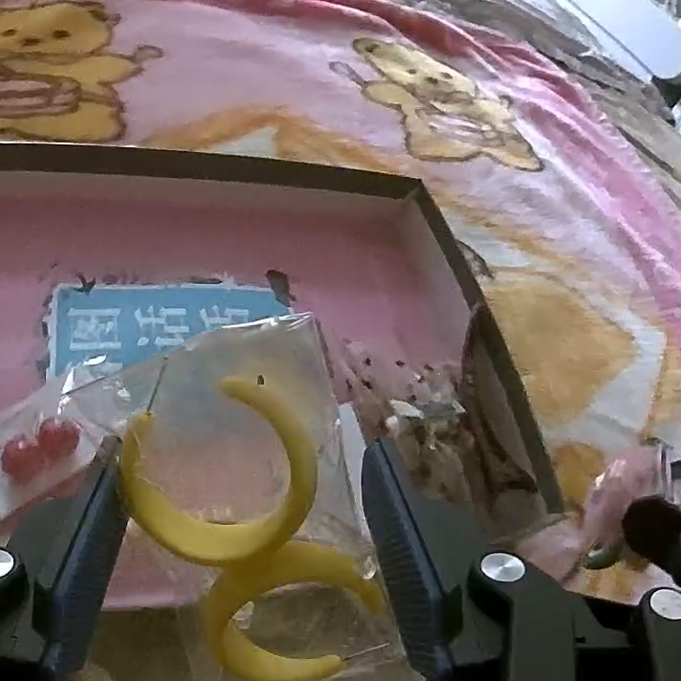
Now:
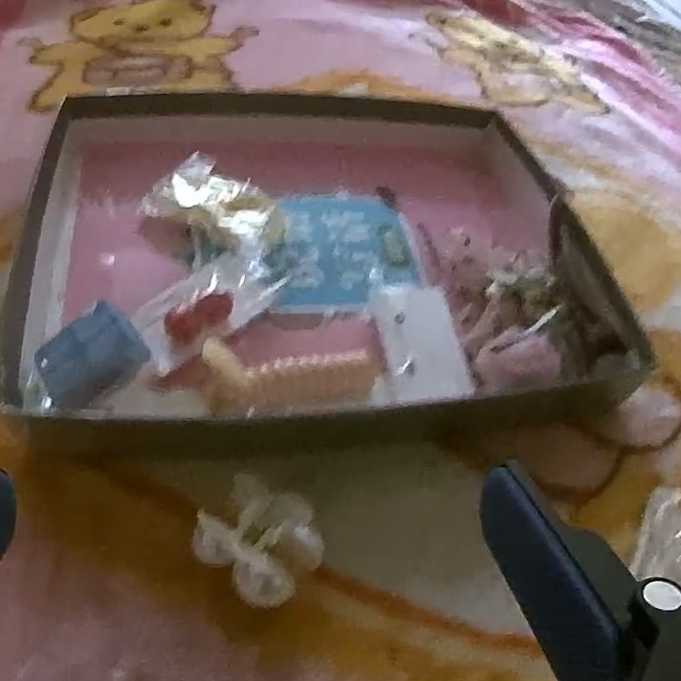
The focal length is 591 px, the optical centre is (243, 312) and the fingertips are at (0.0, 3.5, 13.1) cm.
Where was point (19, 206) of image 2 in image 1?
out of view
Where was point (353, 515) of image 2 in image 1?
out of view
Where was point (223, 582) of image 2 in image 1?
out of view
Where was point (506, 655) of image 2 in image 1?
out of view
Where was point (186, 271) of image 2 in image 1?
[38, 381]
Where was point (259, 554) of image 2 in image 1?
out of view
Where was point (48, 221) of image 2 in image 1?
out of view
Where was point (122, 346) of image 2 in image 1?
out of view
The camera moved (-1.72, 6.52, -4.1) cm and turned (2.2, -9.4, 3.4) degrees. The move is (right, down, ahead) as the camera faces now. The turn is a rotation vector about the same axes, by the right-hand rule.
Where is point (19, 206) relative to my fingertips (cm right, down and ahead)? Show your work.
Match in image 1: out of view, so can't triangulate
Depth: about 32.8 cm
Right of the camera: about -13.2 cm
Down from the camera: about -6.3 cm
Offset = (right, down, depth) - fingertips = (-13.2, -6.3, 32.8) - (0.0, 3.5, 13.1) = (-13.2, -9.8, 19.7) cm
Would closing now pinch that exact spot? no
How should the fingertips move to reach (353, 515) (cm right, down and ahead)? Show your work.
Match in image 1: out of view, so can't triangulate
Depth: about 22.3 cm
Right of the camera: about 4.4 cm
Down from the camera: about 8.1 cm
Offset = (right, down, depth) - fingertips = (4.4, 8.1, 22.3) - (0.0, 3.5, 13.1) = (4.4, 4.6, 9.2) cm
Would closing now pinch that exact spot? no
